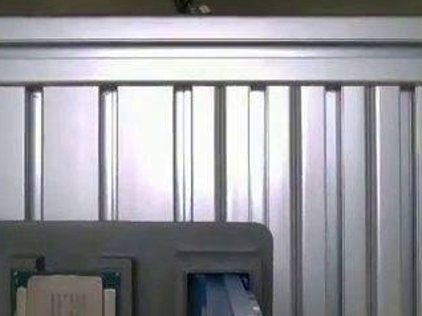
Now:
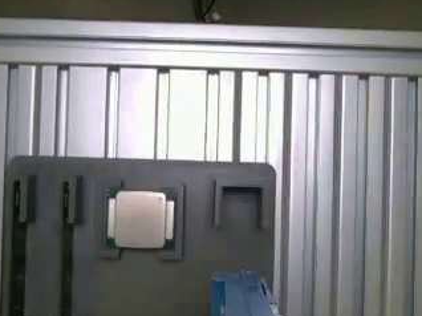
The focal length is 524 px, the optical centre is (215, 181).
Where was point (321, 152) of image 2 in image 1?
[347, 201]
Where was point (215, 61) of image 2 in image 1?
[181, 72]
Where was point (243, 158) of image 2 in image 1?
[231, 215]
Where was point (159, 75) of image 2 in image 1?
[103, 94]
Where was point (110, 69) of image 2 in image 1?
[30, 89]
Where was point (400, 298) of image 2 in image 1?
out of view
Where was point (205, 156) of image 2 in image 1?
[173, 213]
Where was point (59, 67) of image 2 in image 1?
out of view
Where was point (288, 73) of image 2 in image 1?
[294, 85]
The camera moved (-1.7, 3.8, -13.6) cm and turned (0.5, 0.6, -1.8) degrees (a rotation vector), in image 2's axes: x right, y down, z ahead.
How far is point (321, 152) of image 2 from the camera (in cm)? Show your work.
In image 1: (347, 201)
Lens distortion: small
Corrected for the turn = (347, 201) rotated by (-0.5, -0.6, 1.8) degrees = (340, 210)
Parallax in y = 210 - 152 = 58 px
Pixels from centre = 210 - 181 = 29 px
Depth = (focal length * move down - pixels from centre * move ahead) / parallax = (524 * 3.8 - 29 * (-13.6)) / 58 = (1991.2 - (-394.4)) / 58 = 2385.6 / 58 = 41.1 cm
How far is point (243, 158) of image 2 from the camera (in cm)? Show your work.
In image 1: (231, 215)
Lens distortion: small
Corrected for the turn = (231, 215) rotated by (-0.5, -0.6, 1.8) degrees = (224, 220)
Parallax in y = 220 - 158 = 62 px
Pixels from centre = 220 - 181 = 39 px
Depth = (focal length * move down - pixels from centre * move ahead) / parallax = (524 * 3.8 - 39 * (-13.6)) / 62 = (1991.2 - (-530.4)) / 62 = 2521.6 / 62 = 40.7 cm
